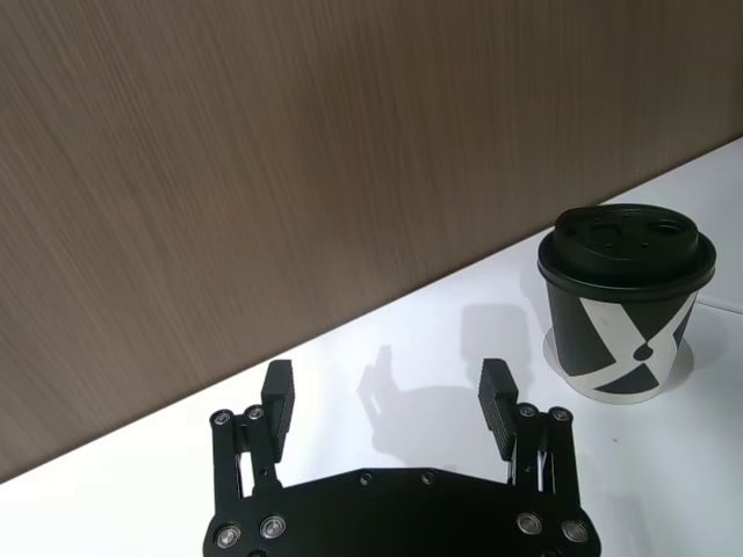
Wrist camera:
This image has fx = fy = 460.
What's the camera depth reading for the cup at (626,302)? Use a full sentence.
Measured from the camera, the cup at (626,302) is 22.6 centimeters away.
